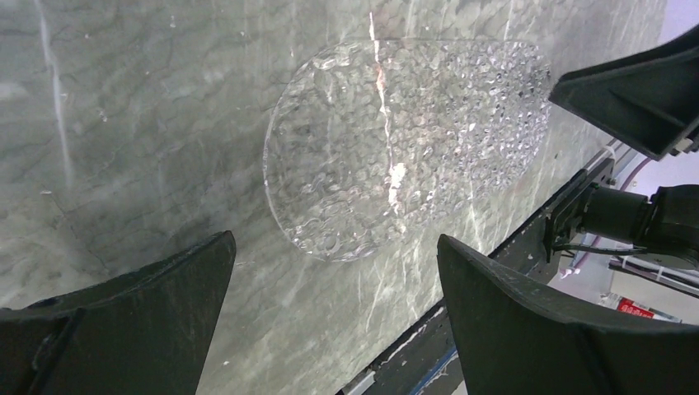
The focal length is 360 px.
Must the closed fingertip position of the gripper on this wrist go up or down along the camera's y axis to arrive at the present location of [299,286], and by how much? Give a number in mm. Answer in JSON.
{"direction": "down", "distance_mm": 29}

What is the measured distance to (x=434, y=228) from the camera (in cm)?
26.1

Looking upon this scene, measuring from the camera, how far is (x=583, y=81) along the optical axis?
24.5 cm

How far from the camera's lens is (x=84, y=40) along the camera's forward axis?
107 mm

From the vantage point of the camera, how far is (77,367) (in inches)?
2.54

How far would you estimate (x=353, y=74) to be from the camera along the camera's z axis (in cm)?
17.6

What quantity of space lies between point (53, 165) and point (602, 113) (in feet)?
0.989

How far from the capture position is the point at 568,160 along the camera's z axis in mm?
409

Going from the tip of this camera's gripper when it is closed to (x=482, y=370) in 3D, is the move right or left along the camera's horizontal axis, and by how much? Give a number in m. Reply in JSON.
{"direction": "right", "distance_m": 0.044}

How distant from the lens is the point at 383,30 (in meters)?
0.181

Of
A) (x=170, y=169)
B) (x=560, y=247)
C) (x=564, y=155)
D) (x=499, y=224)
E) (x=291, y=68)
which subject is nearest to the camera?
(x=170, y=169)

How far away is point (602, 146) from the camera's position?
487 mm

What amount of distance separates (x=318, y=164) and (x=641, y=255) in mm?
424

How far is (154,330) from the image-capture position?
90 millimetres

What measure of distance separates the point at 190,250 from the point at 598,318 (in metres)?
0.111

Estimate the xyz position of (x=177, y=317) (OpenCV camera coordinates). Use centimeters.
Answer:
(-4.9, 3.4, 10.1)

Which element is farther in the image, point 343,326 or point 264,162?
point 343,326

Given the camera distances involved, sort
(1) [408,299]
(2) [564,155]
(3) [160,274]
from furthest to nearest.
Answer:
(2) [564,155], (1) [408,299], (3) [160,274]

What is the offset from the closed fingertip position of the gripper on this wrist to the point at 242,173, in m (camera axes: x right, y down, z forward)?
(-0.039, -0.029, 0.002)

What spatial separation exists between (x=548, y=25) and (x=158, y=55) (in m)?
0.306

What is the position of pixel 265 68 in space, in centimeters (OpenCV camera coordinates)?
(-3.4, -5.4, 14.6)

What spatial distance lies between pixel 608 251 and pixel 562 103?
0.274 m

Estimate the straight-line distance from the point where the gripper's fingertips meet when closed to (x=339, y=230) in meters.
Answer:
0.048

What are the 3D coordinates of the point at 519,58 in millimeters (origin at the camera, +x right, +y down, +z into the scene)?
(134, -111, 277)

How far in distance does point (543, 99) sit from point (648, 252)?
0.741 ft

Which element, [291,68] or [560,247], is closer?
[291,68]

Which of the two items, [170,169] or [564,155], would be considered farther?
[564,155]
